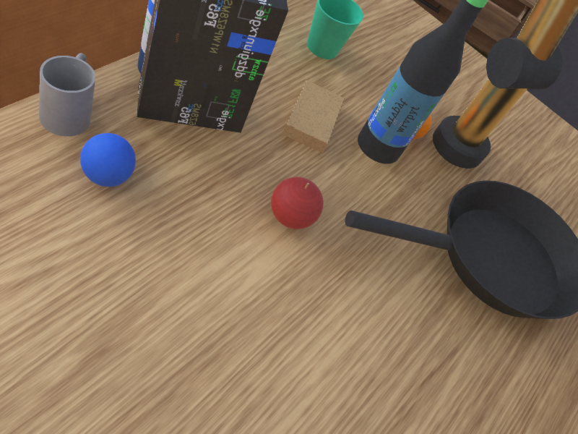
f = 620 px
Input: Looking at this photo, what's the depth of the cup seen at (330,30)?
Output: 1.041 m
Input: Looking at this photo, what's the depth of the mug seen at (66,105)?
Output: 0.774 m
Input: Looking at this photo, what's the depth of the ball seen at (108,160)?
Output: 0.745 m
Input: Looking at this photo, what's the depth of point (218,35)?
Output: 0.777 m
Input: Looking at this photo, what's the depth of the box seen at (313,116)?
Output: 0.966 m
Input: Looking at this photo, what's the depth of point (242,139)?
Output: 0.919 m
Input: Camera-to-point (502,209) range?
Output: 1.004 m
